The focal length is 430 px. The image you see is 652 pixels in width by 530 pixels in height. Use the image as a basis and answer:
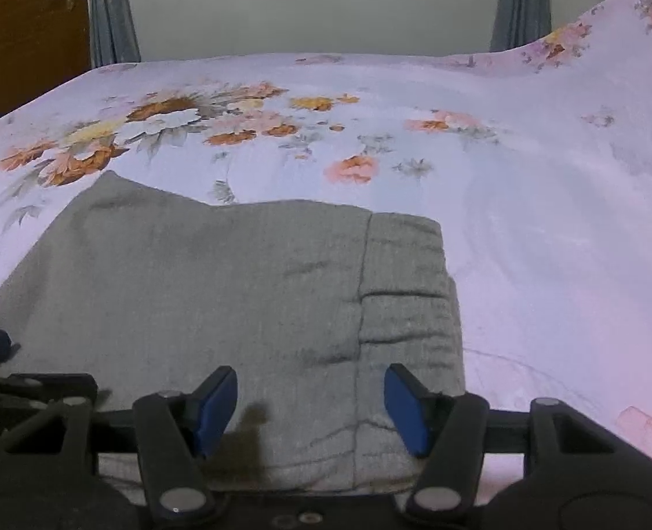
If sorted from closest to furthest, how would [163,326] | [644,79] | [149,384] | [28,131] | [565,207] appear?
[149,384], [163,326], [565,207], [644,79], [28,131]

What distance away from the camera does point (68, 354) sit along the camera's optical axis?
0.205m

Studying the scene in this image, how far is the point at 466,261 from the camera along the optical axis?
314mm

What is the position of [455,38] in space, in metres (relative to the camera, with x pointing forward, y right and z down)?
(1.695, 0.583, -1.019)

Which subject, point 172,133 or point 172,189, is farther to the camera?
point 172,133

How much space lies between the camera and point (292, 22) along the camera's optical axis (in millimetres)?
1713

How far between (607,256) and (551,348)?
14.6 cm

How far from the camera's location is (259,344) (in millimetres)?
189

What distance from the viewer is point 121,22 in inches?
64.50

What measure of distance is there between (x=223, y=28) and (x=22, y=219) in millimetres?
1706

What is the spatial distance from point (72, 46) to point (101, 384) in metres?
2.325

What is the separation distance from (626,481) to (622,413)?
19.5 centimetres

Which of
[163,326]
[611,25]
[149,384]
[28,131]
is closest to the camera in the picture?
[149,384]

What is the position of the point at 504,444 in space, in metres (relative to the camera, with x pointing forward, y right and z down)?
(0.086, 0.041, 0.040)

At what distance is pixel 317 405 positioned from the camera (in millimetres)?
162

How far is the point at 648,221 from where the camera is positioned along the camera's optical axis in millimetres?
369

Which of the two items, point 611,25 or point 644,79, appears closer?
point 644,79

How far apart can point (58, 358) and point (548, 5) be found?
208.0 cm

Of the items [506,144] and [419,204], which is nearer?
[419,204]

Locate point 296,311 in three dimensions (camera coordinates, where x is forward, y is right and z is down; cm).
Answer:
(20.2, -1.4, 2.2)

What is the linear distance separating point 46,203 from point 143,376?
0.351 m

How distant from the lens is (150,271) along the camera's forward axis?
0.830 feet

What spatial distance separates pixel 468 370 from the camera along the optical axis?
23.0 centimetres
